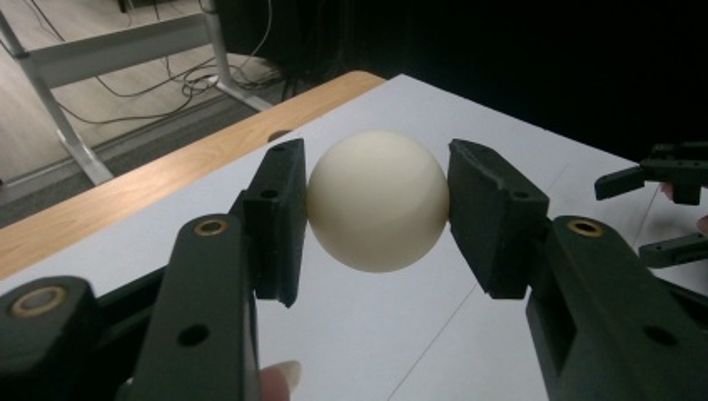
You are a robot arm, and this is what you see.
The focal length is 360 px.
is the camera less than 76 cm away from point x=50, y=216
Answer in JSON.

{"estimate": true}

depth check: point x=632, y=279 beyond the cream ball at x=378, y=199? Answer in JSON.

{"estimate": false}

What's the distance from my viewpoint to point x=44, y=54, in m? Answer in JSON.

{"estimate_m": 1.379}

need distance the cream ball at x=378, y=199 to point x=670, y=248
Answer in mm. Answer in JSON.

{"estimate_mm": 285}

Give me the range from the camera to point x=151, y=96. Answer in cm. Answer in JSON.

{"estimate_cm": 203.9}

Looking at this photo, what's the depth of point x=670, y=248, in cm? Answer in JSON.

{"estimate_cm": 26.8}

